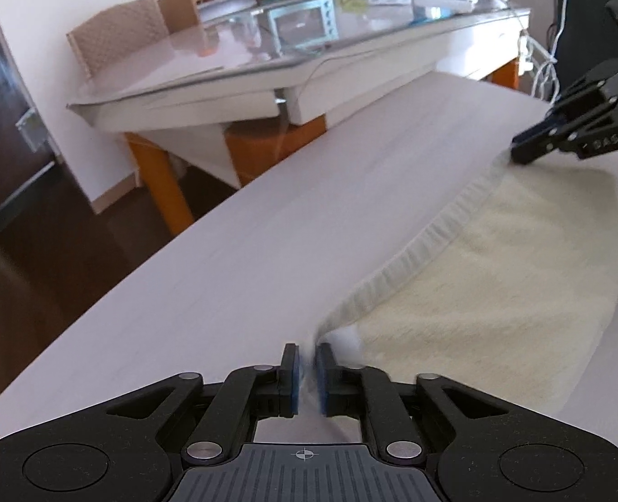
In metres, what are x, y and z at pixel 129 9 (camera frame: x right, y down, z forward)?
(-0.753, -1.049, 1.021)

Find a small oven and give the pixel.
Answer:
(303, 20)

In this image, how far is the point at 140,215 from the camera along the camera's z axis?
1480 millimetres

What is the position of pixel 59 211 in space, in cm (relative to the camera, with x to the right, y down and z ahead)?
(-158.7, -27.8, 172.2)

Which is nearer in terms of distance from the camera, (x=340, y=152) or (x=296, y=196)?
(x=296, y=196)

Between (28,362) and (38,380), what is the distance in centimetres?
127.7

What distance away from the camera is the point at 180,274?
0.24m

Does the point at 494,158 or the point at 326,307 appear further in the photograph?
the point at 494,158

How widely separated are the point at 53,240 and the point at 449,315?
79.97 inches

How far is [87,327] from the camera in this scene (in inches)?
8.68

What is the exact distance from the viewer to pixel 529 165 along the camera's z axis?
26.0 centimetres

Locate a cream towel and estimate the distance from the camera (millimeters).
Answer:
[498,269], 191 millimeters

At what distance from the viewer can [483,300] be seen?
0.18m

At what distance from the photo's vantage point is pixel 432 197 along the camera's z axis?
0.25 metres

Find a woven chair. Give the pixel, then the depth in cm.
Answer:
(121, 30), 104.0 cm

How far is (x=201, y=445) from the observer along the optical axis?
58mm

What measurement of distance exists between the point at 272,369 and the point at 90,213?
1.93 meters

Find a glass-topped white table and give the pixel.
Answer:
(221, 75)

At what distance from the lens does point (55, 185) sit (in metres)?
2.02

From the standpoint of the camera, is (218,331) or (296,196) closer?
(218,331)

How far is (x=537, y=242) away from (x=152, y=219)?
1.52 meters
